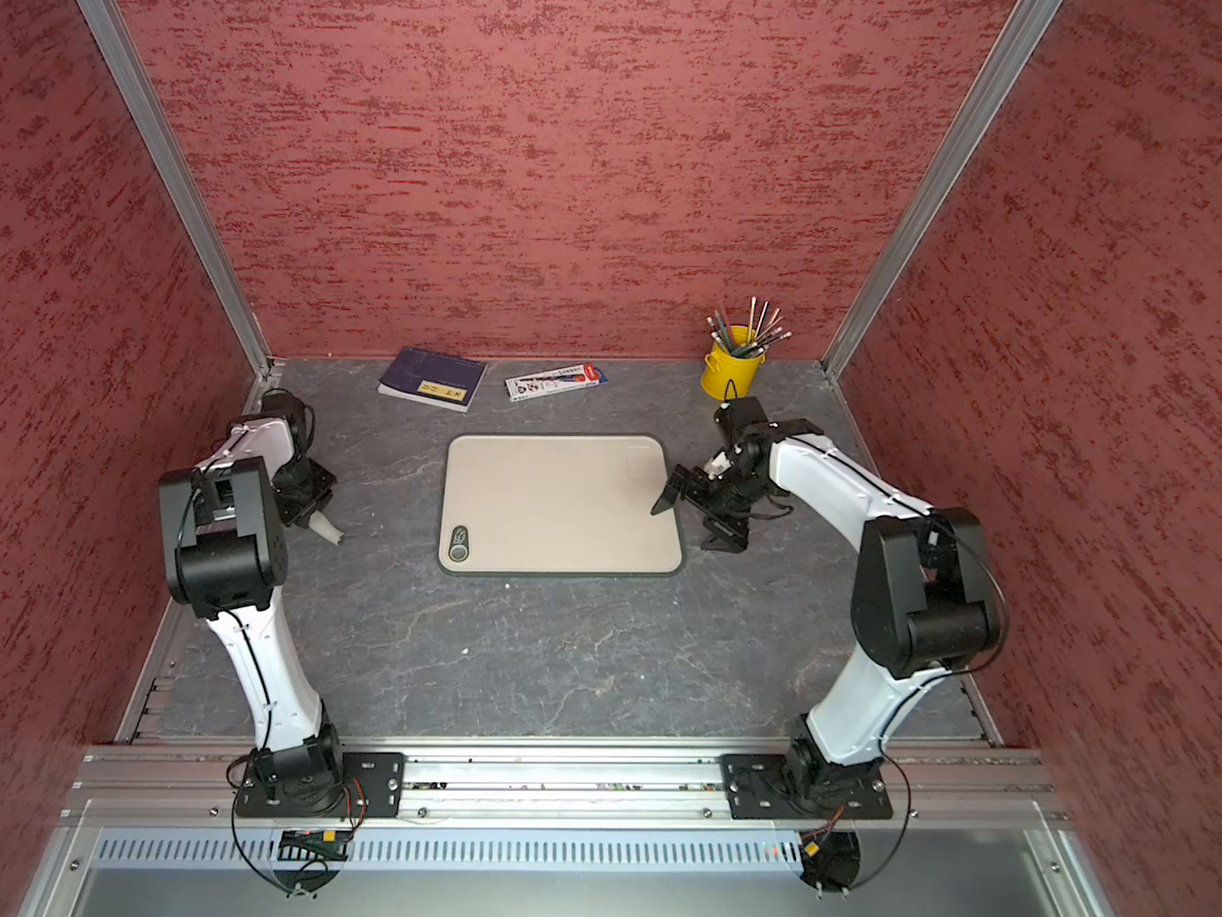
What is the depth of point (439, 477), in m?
1.05
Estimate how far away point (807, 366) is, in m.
1.24
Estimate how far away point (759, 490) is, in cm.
76.9
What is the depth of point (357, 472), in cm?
106.2
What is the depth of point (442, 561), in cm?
94.8
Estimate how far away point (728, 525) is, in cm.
82.5
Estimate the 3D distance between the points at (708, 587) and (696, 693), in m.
0.16
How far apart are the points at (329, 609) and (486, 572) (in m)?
0.24
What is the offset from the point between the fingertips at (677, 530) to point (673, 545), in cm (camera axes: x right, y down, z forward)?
0.7, 3.4, 5.2
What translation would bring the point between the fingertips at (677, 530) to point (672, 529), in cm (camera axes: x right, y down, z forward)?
1.0, 1.1, 7.0
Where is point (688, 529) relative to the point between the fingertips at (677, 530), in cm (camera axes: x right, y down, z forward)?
3.7, 1.3, 7.4
